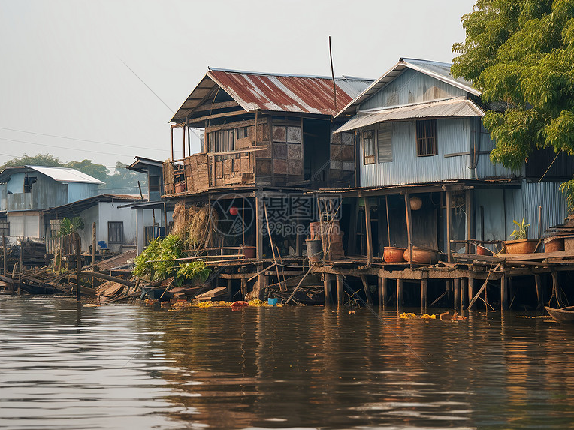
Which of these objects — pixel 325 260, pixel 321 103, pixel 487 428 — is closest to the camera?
pixel 487 428

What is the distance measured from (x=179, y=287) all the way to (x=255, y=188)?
465 cm

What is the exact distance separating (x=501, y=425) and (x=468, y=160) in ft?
55.5

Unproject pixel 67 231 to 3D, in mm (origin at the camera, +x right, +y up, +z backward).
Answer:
(-12962, -978, -46977)

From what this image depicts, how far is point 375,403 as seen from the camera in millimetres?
9430

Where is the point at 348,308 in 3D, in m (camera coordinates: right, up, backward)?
(1.94, -2.94, -24.94)

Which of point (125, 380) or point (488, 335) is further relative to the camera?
point (488, 335)

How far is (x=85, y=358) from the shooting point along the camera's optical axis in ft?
45.1

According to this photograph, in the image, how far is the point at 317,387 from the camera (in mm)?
10468

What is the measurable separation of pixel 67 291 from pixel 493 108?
21282 mm

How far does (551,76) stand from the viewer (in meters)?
19.8

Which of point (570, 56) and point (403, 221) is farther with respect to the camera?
point (403, 221)

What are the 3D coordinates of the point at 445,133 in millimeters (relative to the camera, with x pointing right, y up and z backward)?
(4993, 2586, -25229)

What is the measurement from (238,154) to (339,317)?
1013 cm

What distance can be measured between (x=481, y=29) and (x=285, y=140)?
336 inches

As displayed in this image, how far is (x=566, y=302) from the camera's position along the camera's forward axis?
21.9 m

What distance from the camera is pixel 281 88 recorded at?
105 feet

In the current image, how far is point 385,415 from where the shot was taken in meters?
8.77

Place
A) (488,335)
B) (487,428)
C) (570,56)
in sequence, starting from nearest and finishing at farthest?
(487,428) → (488,335) → (570,56)

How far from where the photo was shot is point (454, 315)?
2099 centimetres

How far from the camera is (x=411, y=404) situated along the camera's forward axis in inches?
367

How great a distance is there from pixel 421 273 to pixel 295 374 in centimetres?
1233

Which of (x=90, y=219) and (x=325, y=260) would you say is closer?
(x=325, y=260)
